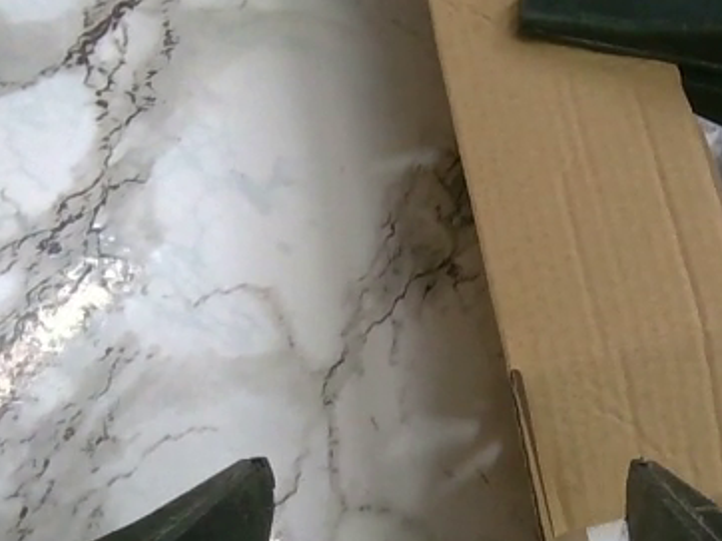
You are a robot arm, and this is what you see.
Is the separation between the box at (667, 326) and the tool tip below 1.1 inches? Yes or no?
no
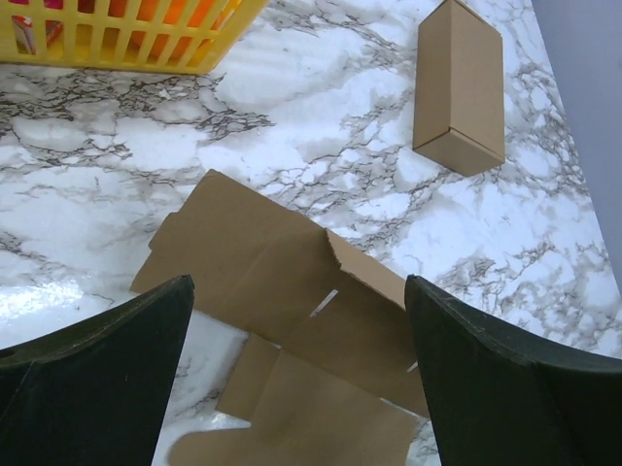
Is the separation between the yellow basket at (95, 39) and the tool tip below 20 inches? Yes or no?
yes
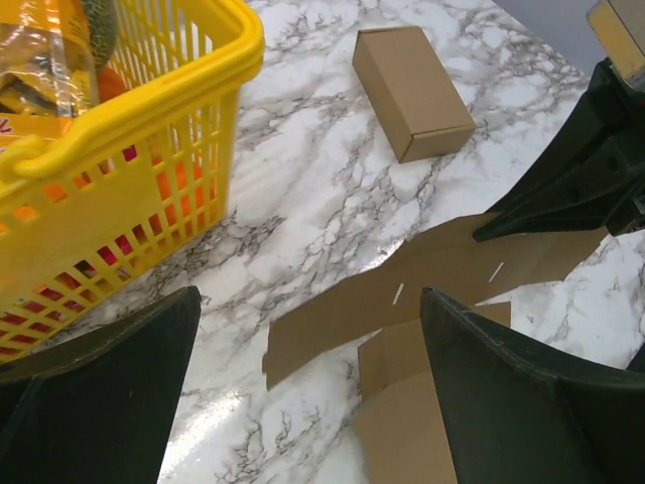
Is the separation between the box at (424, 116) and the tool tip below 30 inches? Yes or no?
yes
